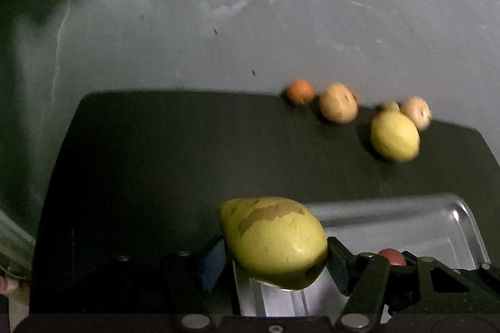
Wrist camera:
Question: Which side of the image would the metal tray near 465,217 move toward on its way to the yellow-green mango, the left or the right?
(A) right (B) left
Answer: B

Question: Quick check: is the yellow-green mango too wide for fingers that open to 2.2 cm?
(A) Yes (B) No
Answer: A

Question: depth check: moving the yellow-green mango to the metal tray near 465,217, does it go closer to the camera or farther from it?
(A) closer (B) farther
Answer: B

